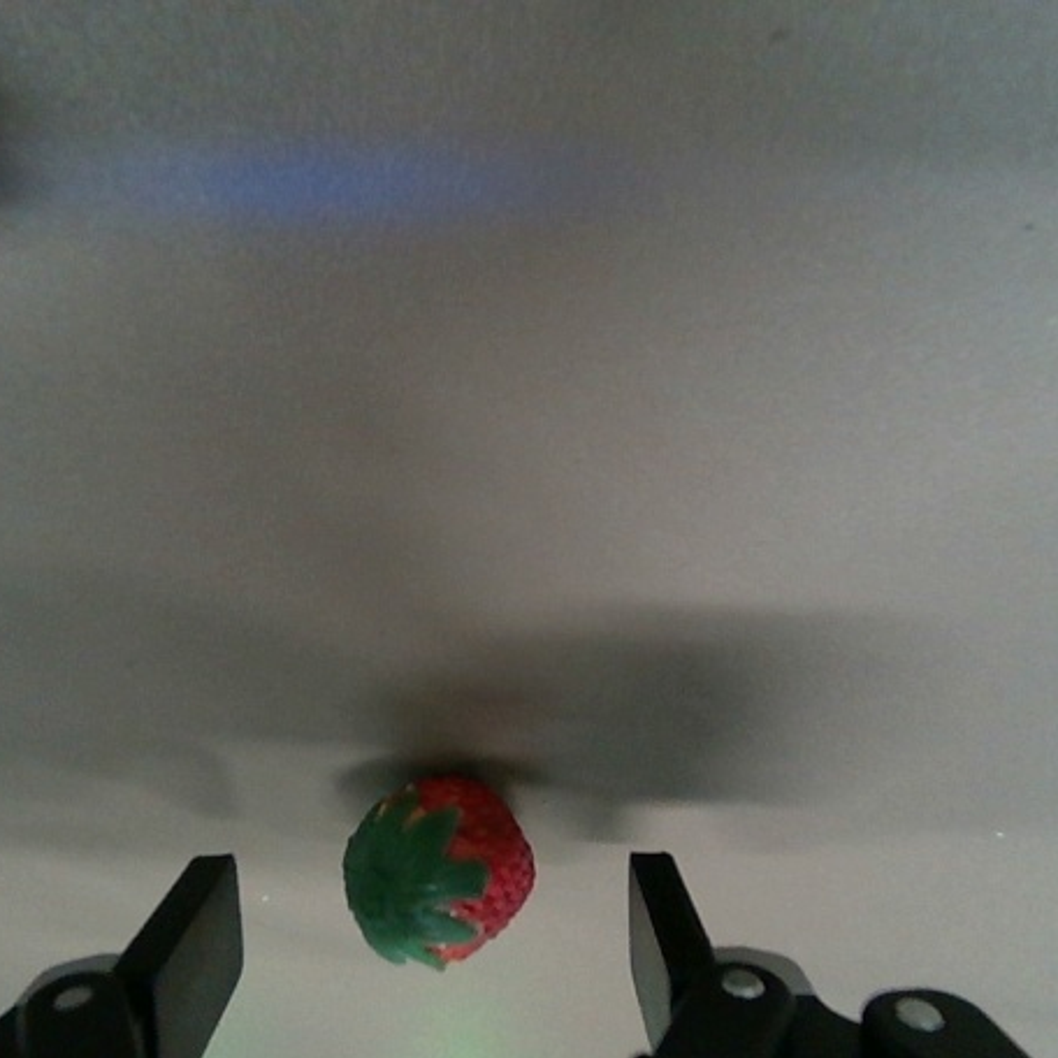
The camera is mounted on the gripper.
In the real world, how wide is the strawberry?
33 mm wide.

